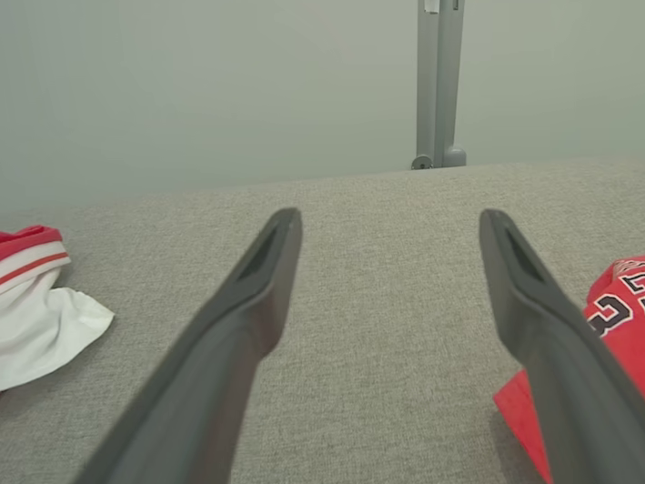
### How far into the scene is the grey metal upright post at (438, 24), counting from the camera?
618 millimeters

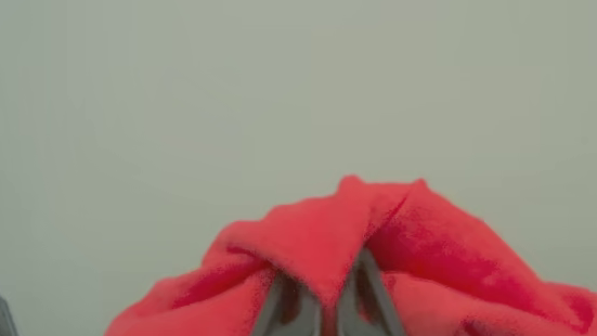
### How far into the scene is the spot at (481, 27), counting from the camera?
625 millimeters

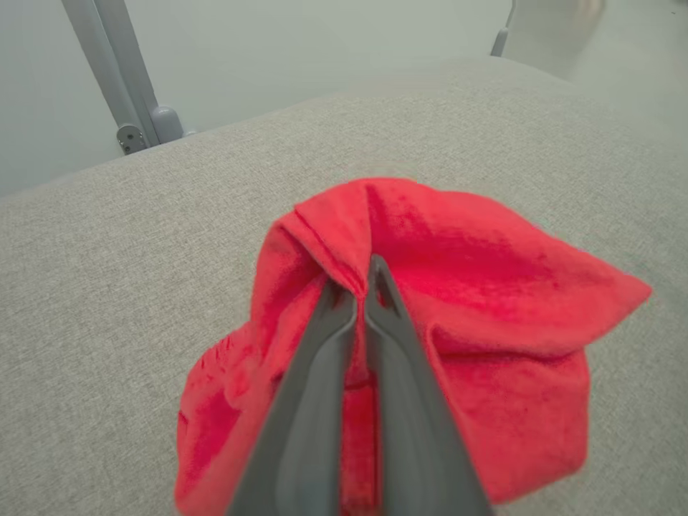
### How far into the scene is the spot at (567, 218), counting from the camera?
265 millimeters

